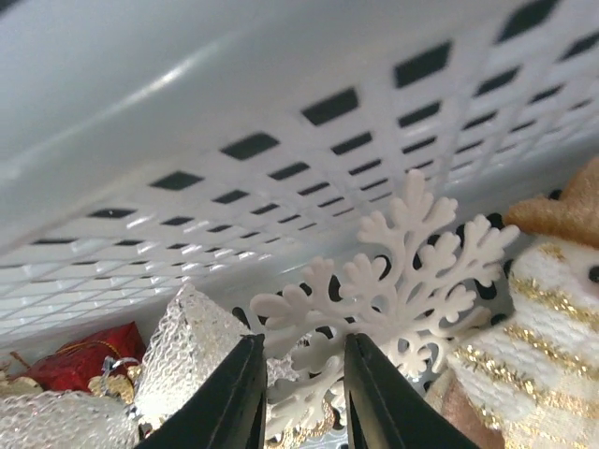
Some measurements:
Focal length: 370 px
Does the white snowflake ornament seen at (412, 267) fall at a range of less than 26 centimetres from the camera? yes
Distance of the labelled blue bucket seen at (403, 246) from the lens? not found
